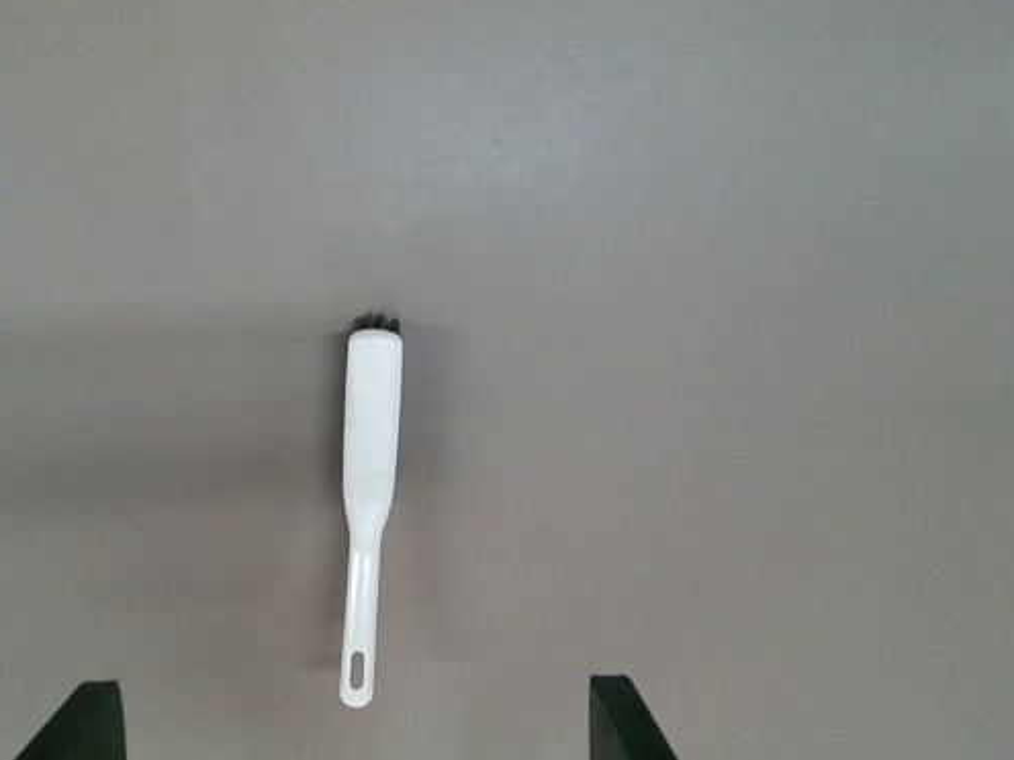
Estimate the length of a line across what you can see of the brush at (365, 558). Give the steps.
Physical span ≈ 27.3 cm
Opposite edges: (360, 708), (375, 328)
Apparent span = √((375 − 360)² + (708 − 328)²) = 380 px
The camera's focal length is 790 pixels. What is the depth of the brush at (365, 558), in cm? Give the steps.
Distance = focal length × physical span ÷ apparent span = 790 × 27.3 ÷ 380 = 56.8 cm
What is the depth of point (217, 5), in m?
0.542
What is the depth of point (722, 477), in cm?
63.8
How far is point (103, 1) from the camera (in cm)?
53.9
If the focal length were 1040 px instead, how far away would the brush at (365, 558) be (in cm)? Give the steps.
Distance = focal length × physical span ÷ apparent span = 1040 × 27.3 ÷ 380 = 74.7 cm
